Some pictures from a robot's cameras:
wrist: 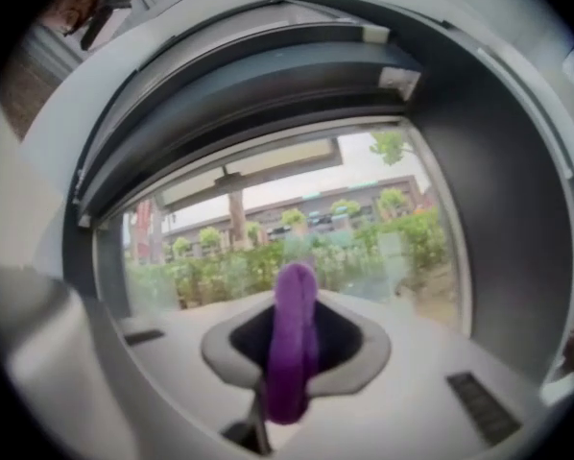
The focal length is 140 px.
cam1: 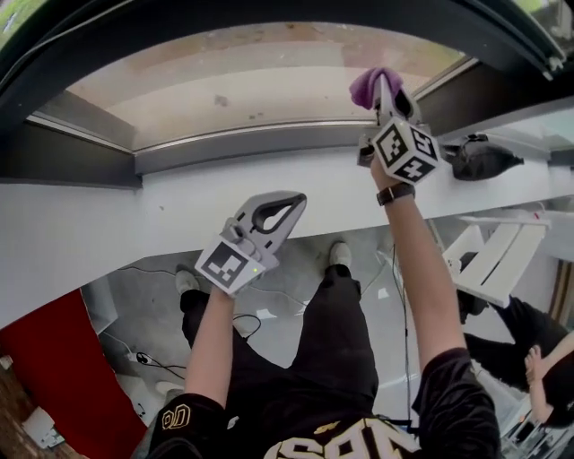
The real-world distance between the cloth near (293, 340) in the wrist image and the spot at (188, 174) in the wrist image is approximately 22.7 cm.
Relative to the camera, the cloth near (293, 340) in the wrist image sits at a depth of 8.2 cm.
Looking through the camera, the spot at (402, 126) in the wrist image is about 12.1 cm away.
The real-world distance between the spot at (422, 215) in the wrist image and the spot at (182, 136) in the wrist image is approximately 27.9 cm.
